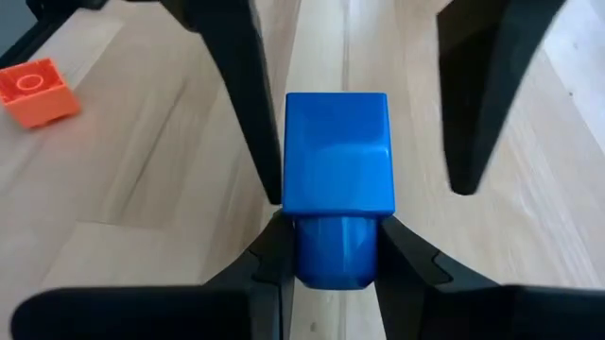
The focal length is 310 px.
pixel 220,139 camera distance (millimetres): 195
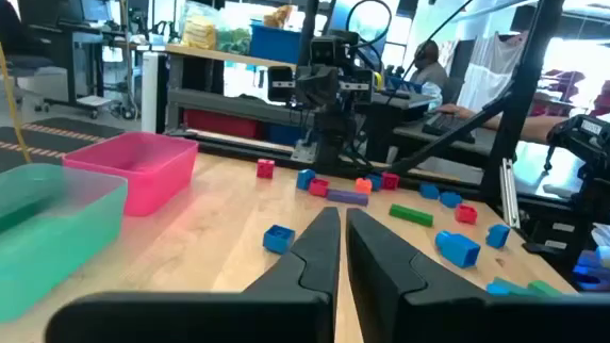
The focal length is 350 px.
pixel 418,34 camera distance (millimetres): 4309
